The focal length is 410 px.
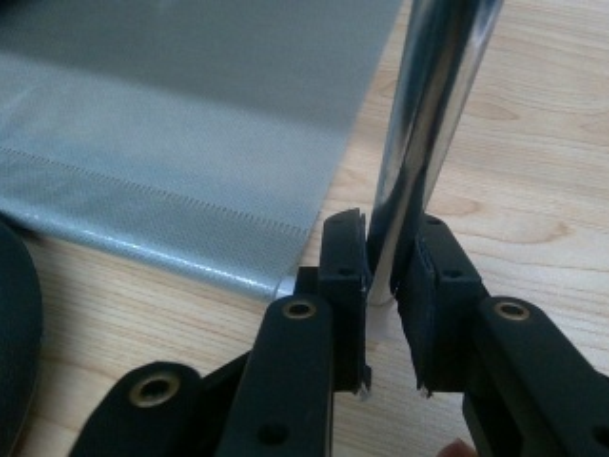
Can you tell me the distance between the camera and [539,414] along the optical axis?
0.158 feet

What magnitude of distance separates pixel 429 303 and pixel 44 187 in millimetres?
151

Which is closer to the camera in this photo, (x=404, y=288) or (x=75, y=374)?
(x=404, y=288)

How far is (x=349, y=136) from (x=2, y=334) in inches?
5.30

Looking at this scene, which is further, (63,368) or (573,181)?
(573,181)

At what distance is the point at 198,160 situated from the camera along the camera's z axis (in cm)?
17.1

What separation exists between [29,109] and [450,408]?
0.207 meters

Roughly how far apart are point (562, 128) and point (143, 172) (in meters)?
0.184

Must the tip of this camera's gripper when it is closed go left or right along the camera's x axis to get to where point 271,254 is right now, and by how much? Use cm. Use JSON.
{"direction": "left", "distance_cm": 3.0}

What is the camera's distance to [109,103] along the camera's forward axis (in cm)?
19.2

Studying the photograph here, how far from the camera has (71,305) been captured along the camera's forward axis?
0.467 ft

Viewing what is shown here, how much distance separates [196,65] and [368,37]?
8.9cm

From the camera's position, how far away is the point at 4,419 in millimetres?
106

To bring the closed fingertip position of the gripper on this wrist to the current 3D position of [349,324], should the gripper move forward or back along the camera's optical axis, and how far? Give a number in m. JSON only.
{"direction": "back", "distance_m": 0.033}

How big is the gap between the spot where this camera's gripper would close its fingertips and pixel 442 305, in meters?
0.039

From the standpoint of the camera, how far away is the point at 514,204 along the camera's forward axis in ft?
0.518

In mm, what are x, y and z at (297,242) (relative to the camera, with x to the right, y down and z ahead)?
(-2, 5, 146)

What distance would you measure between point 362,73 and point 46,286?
0.522 ft

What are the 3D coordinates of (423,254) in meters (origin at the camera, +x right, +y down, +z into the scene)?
(0.025, 0.005, 0.083)

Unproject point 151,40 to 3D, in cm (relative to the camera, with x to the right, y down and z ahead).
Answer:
(-7.8, -9.6, 21.7)

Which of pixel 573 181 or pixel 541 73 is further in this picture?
pixel 541 73

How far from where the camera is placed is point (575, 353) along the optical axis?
58 millimetres

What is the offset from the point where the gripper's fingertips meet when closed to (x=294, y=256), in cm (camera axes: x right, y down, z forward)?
(-2.2, 0.1, 3.1)

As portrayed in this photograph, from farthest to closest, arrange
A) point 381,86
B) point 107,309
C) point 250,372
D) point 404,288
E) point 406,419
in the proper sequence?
point 381,86, point 107,309, point 406,419, point 404,288, point 250,372

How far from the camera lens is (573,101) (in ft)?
0.622

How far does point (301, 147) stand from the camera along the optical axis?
6.83 inches

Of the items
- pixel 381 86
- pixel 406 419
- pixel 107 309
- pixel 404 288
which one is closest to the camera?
pixel 404 288
